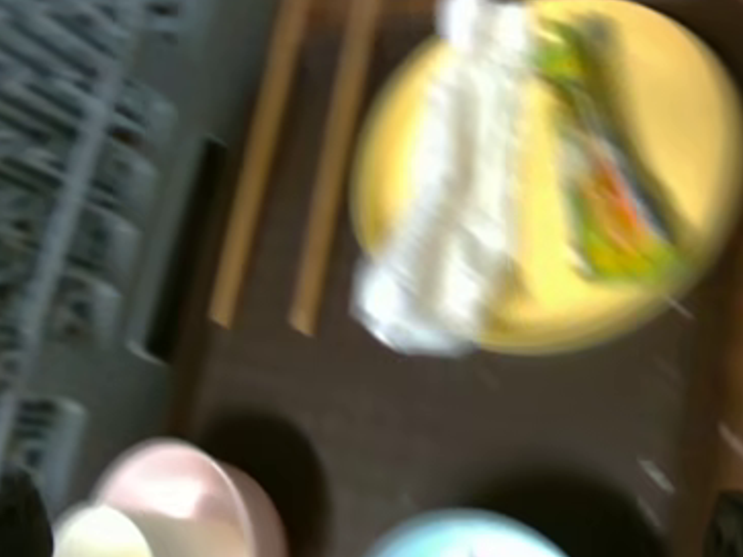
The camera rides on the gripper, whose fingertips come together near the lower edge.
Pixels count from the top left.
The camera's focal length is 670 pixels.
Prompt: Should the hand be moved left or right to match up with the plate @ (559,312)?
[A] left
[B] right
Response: B

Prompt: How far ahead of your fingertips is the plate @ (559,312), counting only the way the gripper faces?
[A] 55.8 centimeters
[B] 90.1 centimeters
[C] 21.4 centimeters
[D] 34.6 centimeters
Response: C

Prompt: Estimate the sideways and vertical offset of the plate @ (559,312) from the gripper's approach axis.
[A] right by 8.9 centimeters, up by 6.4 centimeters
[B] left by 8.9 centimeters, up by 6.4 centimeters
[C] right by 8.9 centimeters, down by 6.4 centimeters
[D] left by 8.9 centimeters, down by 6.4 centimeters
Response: C

